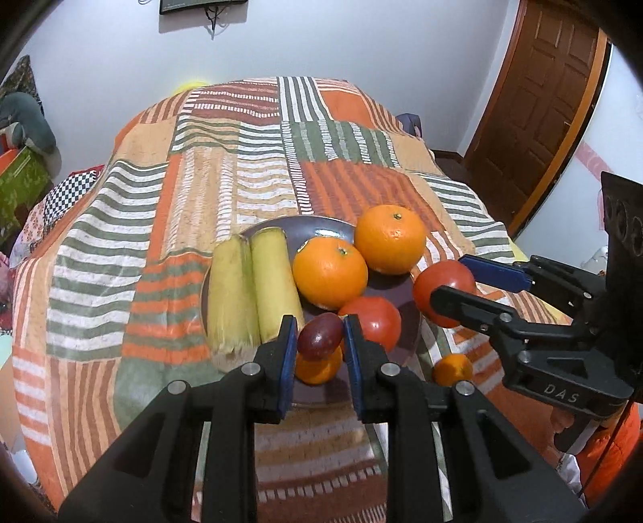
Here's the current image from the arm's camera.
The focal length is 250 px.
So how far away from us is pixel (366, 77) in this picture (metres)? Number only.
1.130
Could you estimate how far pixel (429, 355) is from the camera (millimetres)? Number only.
190
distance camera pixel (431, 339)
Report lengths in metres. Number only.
0.199
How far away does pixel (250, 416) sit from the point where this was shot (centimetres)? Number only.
6.2
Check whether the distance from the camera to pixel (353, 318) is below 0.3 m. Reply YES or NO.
YES
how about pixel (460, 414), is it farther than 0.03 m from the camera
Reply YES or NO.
YES
